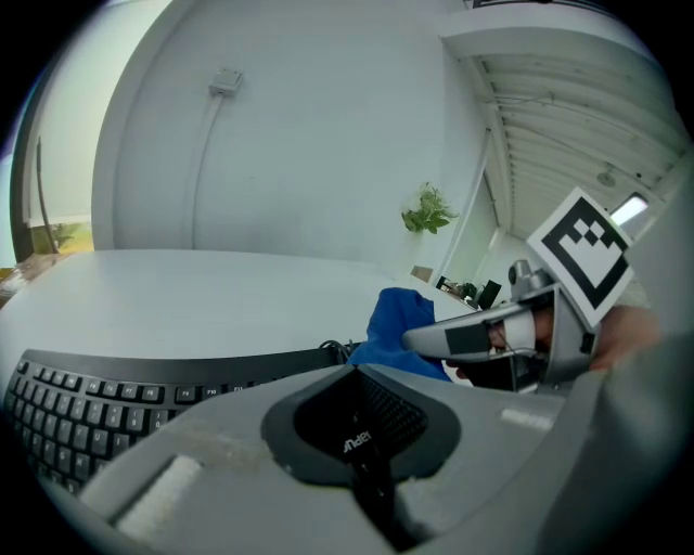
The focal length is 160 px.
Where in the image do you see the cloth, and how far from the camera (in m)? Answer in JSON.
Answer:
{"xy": [398, 322], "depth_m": 0.146}

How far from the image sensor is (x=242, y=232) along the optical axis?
47.7 cm

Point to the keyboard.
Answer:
[77,401]

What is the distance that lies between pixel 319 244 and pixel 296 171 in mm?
295

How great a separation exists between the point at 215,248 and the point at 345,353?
56.3 centimetres

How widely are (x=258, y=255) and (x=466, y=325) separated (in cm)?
48.5

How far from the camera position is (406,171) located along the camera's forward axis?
0.76m

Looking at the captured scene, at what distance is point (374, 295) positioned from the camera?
37.9 cm

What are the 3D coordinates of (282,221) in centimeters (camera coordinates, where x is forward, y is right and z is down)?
(54.2, -24.9, -21.3)

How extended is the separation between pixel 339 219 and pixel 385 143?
0.42m

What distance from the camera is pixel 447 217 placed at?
0.41m

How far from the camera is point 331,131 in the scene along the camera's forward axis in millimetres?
475

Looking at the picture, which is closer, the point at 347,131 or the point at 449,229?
the point at 347,131

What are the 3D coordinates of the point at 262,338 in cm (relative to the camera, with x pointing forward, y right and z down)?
(17.1, -10.4, 6.8)

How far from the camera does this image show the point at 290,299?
265 mm

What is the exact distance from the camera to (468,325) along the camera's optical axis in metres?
0.09

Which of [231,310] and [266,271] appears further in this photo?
[266,271]

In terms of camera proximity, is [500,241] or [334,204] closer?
[334,204]

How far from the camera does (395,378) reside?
0.08 m
